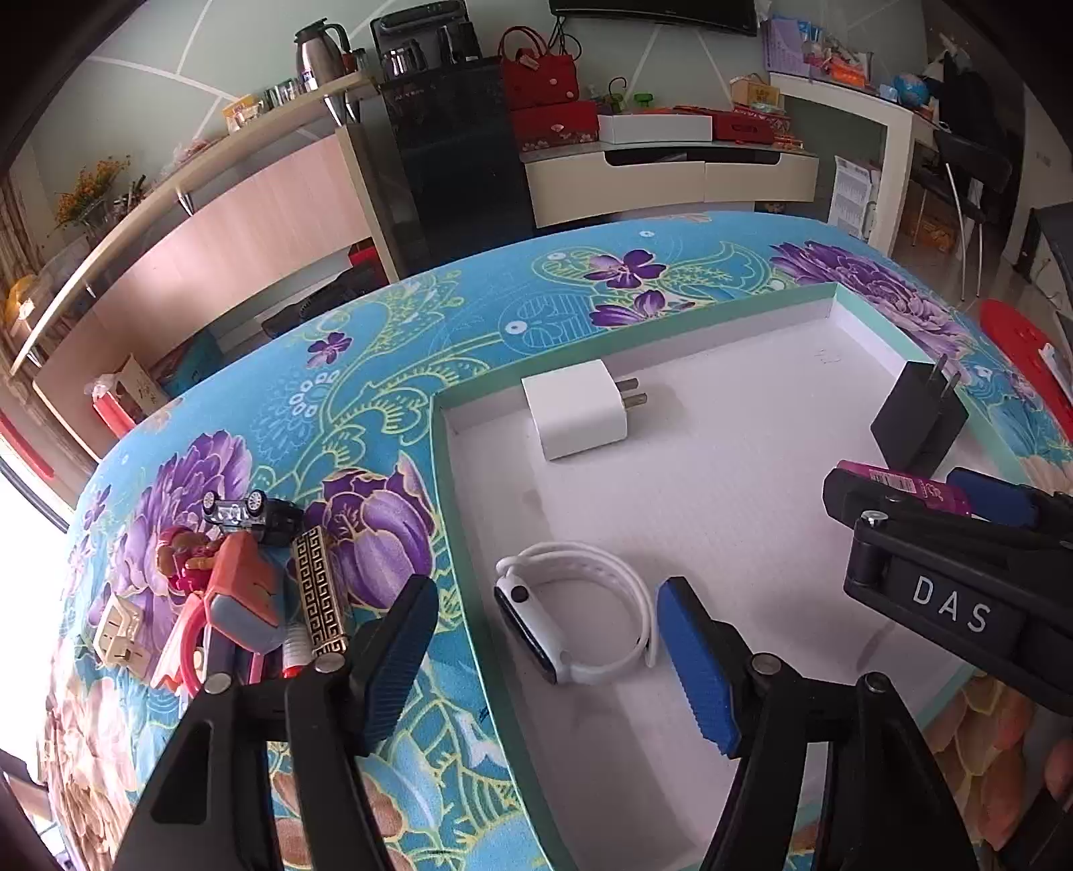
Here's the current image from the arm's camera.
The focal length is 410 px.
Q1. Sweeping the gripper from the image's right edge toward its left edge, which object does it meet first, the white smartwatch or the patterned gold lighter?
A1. the white smartwatch

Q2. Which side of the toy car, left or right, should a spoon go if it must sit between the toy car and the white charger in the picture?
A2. right

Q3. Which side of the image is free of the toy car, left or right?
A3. right

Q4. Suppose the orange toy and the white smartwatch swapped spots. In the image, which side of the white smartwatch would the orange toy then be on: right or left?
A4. right

